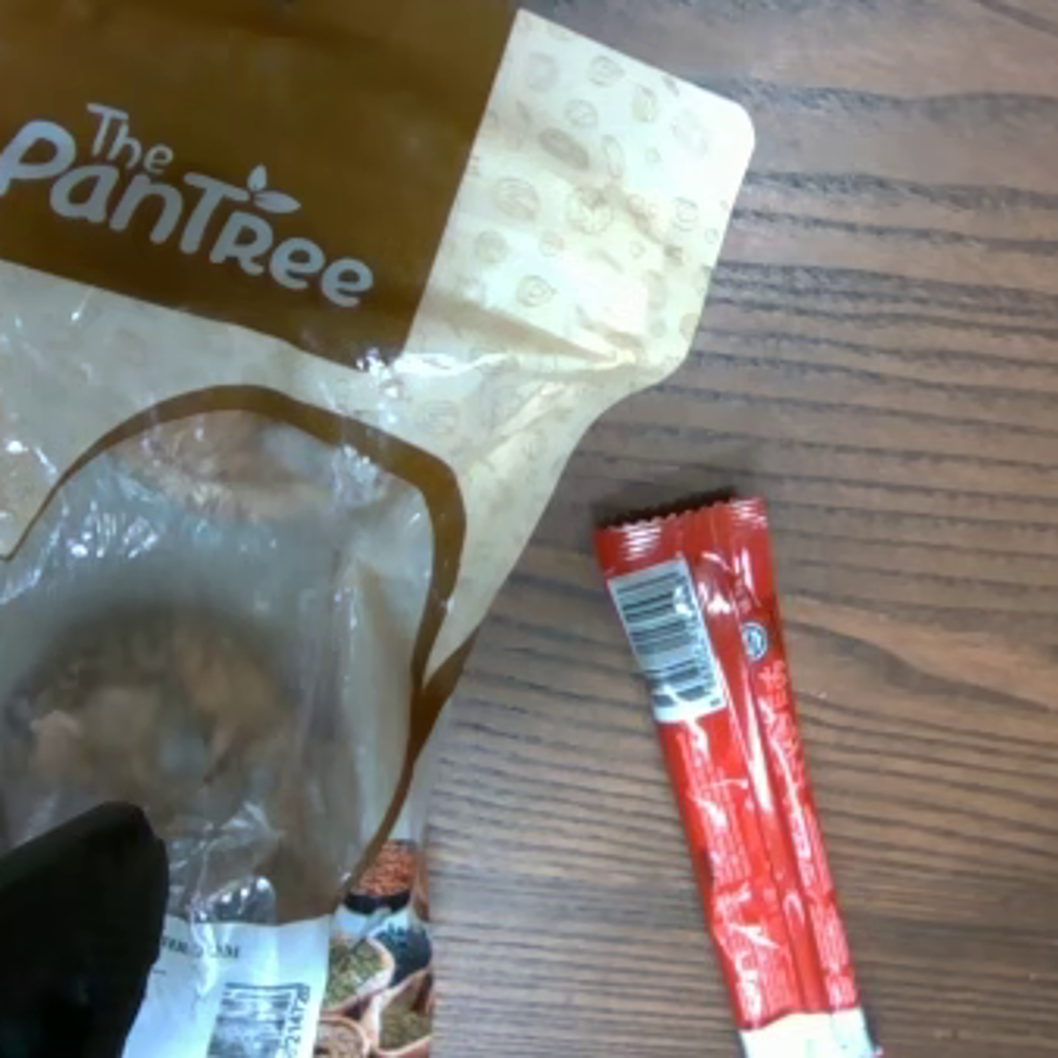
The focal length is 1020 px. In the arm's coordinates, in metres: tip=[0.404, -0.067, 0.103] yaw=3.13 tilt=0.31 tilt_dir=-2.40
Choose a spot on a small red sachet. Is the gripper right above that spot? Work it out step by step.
Small red sachet: pixel (690, 574)
Where the gripper would land: (548, 541)
Offset right in the image ≈ 0.027 m
Offset up in the image ≈ -0.006 m
Image right, in the arm's axes = (cos(yaw), sin(yaw)) = (cos(3.13), sin(3.13)) = (-1.000, 0.012)
Image up, in the arm's axes = (-sin(yaw), cos(yaw)) = (-0.012, -1.000)
Move = offset right × image right + offset up × image up = 0.027 × (-1.000, 0.012) + (-0.006) × (-0.012, -1.000) = (-0.027, 0.006) m
New position = tip + move = (0.404, -0.067) + (-0.027, 0.006) = (0.377, -0.061) m
Distance to move = √((-0.027)² + 0.006²) = 0.028 m
Lined up (within 0.02 m)? 0.028 ≥ 0.02, so no
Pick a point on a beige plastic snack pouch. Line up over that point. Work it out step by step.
Beige plastic snack pouch: pixel (201, 233)
Where the gripper would land: (548, 541)
Offset right in the image ≈ -0.052 m
Offset up in the image ≈ 0.057 m
Image right, in the arm's axes = (cos(yaw), sin(yaw)) = (cos(3.13), sin(3.13)) = (-1.000, 0.012)
Image up, in the arm's axes = (-sin(yaw), cos(yaw)) = (-0.012, -1.000)
Move = offset right × image right + offset up × image up = -0.052 × (-1.000, 0.012) + 0.057 × (-0.012, -1.000) = (0.051, -0.058) m
New position = tip + move = (0.404, -0.067) + (0.051, -0.058) = (0.455, -0.125) m
Distance to move = √(0.051² + (-0.058)²) = 0.077 m
Lined up to begin with (within 0.02 m)? 0.077 ≥ 0.02, so no
